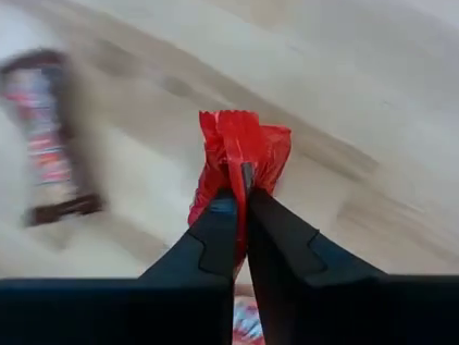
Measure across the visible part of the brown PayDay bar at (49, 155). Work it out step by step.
Actual span ≈ 9.5 cm
Edge pixels: (25, 54), (64, 215)
Apparent span = √((64 - 25)² + (215 - 54)²) = 166 px
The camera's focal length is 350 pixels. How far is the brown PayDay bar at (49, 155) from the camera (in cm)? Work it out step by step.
Depth = focal length × actual span / apparent span = 350 × 9.5 / 166 = 20.0 cm
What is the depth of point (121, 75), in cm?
20.6
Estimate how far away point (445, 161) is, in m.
0.18
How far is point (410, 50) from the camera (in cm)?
17.4
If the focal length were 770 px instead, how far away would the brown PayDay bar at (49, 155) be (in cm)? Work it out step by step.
Depth = focal length × actual span / apparent span = 770 × 9.5 / 166 = 44.1 cm
